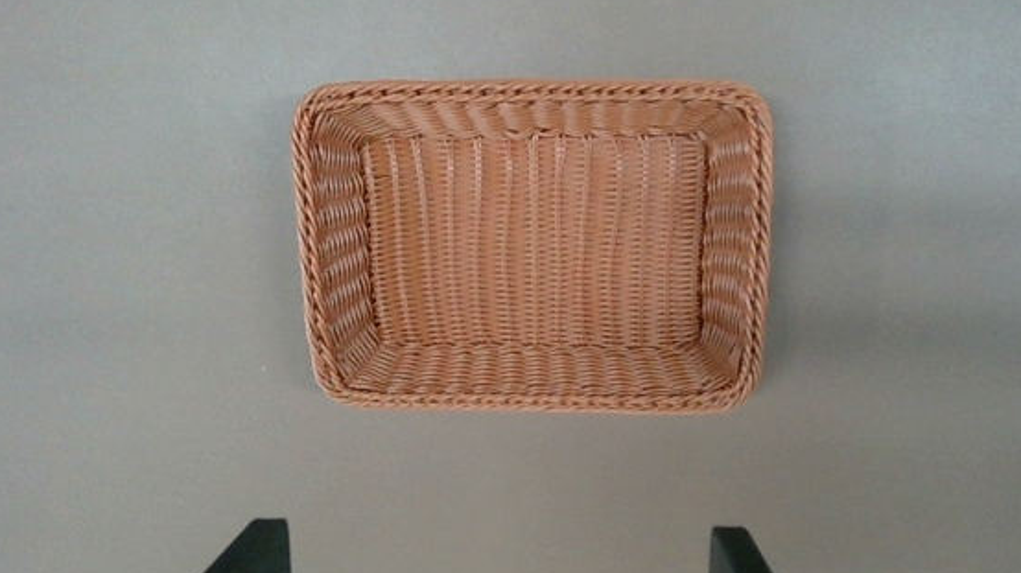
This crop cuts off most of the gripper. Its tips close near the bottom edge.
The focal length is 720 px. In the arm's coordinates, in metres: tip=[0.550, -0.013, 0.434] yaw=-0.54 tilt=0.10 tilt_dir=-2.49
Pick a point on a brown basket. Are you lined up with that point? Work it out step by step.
Brown basket: at (550, 245)
Spot straight below the gripper: (553, 273)
Error right in the image ≈ -0.002 m
Error up in the image ≈ 0.023 m
Image right, in the arm's axes = (cos(yaw), sin(yaw)) = (cos(-0.54), sin(-0.54)) = (0.858, -0.514)
Image up, in the arm's axes = (-sin(yaw), cos(yaw)) = (0.514, 0.858)
Move = error right × image right + error up × image up = -0.002 × (0.858, -0.514) + 0.023 × (0.514, 0.858) = (0.010, 0.021) m
New position = tip + move = (0.550, -0.013) + (0.010, 0.021) = (0.560, 0.008) m
Distance to move = √(0.010² + 0.021²) = 0.023 m
Lined up (within 0.02 m)? 0.023 ≥ 0.02, so no
